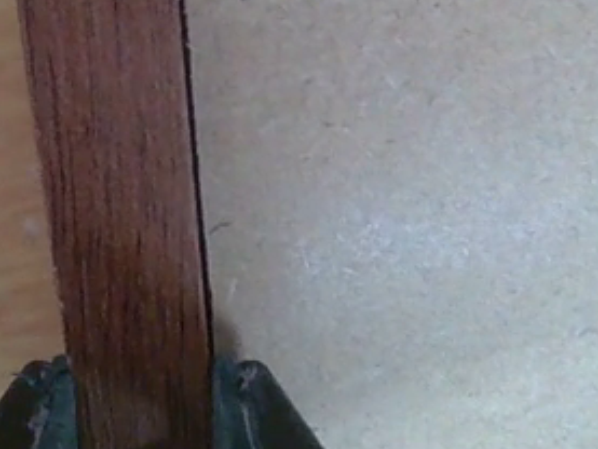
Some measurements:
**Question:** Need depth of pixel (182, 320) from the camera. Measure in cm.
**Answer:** approximately 9.1 centimeters

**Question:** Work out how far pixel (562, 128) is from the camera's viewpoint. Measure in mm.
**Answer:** approximately 103 millimeters

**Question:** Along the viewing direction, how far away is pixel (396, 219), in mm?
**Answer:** approximately 103 millimeters

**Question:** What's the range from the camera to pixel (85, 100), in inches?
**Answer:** approximately 3.2 inches

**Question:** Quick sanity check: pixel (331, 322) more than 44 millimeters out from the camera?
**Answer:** yep

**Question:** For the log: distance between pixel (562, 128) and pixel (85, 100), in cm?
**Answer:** approximately 5.5 centimeters

